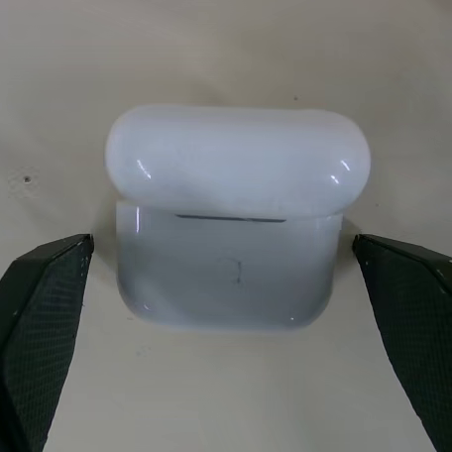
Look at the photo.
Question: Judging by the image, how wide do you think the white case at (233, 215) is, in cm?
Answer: I'd say 5.0 cm.

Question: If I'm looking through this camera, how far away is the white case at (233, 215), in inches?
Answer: 3.1 in or so.

